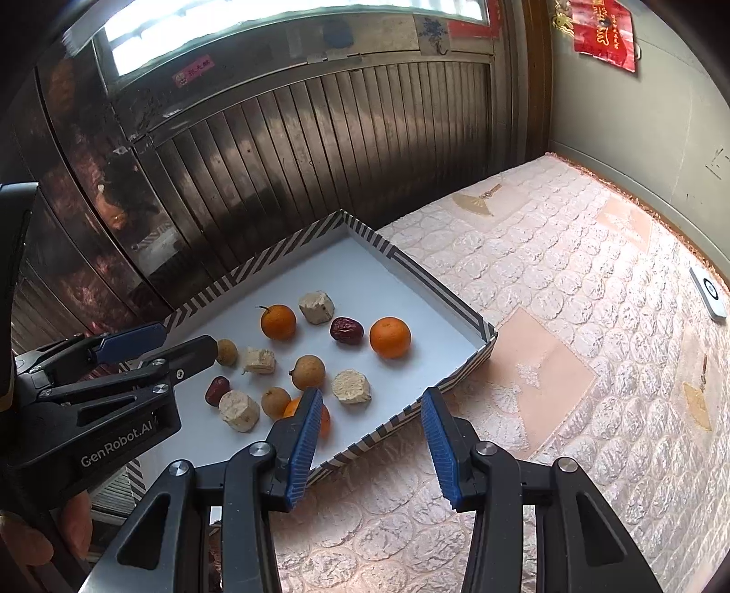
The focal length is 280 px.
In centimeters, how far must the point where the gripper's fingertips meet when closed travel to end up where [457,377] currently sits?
8.4

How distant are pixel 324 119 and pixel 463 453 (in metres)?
0.40

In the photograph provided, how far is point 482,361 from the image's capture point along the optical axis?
20.4 centimetres

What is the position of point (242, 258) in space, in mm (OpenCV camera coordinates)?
(-176, -92, 364)

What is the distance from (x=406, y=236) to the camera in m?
0.32

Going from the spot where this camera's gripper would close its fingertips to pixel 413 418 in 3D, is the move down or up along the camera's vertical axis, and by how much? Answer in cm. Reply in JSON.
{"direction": "down", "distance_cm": 3.2}

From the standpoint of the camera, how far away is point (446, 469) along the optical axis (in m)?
0.07

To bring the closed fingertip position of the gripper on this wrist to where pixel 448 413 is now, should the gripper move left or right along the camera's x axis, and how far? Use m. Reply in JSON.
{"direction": "right", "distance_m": 0.029}

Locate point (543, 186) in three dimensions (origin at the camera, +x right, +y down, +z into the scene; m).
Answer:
(0.287, -0.223, 0.352)

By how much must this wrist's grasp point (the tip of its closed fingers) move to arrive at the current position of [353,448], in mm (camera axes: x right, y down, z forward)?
(-9, 40, 31)

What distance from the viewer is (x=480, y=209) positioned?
32.9cm

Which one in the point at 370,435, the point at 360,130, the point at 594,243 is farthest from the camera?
the point at 360,130

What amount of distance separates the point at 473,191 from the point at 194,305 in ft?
1.30

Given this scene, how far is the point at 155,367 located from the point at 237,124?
11.69 inches

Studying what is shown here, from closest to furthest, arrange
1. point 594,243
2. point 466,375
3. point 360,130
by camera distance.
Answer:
point 466,375 → point 594,243 → point 360,130

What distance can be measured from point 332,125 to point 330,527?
0.44m

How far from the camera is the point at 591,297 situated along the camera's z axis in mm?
222

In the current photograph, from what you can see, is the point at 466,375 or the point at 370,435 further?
the point at 466,375

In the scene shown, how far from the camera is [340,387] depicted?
0.669ft

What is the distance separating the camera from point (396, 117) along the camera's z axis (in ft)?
1.16

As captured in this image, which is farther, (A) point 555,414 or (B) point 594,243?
(B) point 594,243

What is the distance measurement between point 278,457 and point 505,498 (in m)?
0.06

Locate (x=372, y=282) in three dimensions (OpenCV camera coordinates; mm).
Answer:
(6, -41, 279)

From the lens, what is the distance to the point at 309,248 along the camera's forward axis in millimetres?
314

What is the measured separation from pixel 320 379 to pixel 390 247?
13.6cm

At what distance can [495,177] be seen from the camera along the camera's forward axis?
38.0cm

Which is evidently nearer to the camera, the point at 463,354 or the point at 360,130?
the point at 463,354
